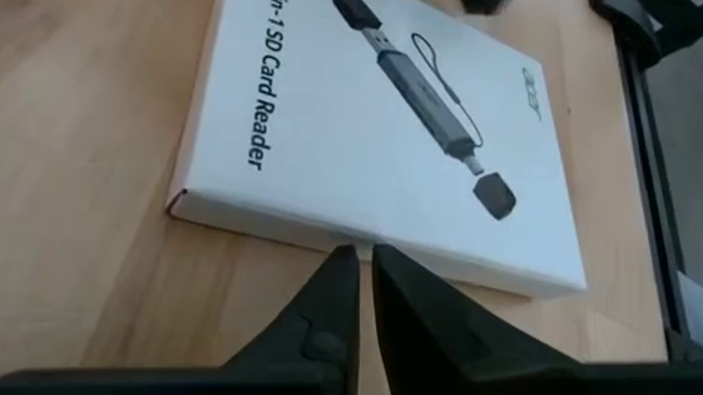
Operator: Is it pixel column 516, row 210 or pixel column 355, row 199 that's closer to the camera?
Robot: Pixel column 355, row 199 sits closer.
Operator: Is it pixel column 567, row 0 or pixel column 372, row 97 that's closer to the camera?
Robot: Pixel column 372, row 97 sits closer.
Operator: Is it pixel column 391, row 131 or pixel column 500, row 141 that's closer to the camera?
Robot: Pixel column 391, row 131 sits closer.
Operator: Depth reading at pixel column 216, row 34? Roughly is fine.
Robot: Roughly 10 centimeters from the viewpoint.
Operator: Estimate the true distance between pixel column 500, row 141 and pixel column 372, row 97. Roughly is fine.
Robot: I'd say 4 centimeters.
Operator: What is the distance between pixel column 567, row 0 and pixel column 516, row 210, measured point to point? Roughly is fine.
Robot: Around 16 centimeters.
